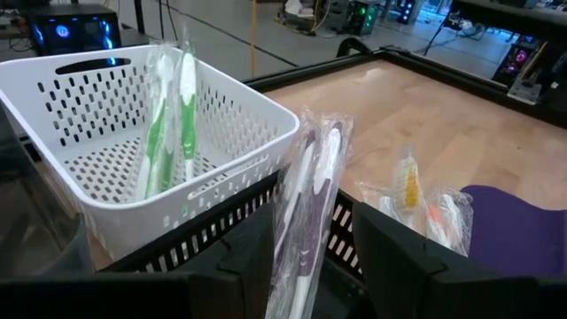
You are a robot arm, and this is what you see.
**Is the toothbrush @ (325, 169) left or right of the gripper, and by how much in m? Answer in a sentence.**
My estimate is 0.015 m to the right.

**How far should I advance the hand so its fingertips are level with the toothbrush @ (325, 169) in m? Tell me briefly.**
Looks like 0.076 m.

